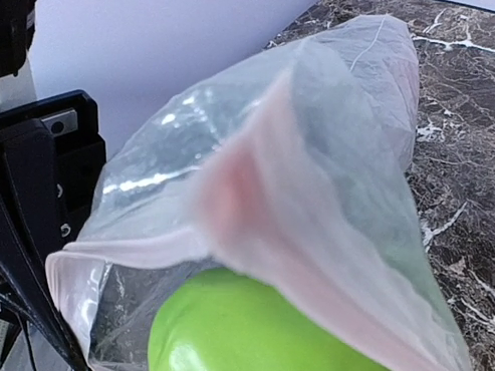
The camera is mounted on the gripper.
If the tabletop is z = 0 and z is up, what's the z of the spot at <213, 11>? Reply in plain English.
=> It's 10.6 cm up.
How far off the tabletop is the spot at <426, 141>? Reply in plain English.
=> Its height is 0.0 cm.
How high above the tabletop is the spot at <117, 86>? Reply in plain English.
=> It's 13.0 cm up.
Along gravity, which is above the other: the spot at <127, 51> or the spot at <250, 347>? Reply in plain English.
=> The spot at <250, 347> is higher.
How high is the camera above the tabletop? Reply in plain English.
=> The camera is at 28.2 cm.
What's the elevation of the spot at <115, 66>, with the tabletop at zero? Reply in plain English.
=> Its height is 15.9 cm.
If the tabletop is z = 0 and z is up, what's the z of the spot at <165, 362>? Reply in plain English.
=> Its height is 22.7 cm.
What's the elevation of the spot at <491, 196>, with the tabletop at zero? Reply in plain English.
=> Its height is 0.0 cm.
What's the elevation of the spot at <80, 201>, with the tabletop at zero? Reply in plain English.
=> Its height is 22.4 cm.
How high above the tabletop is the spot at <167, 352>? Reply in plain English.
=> Its height is 22.8 cm.
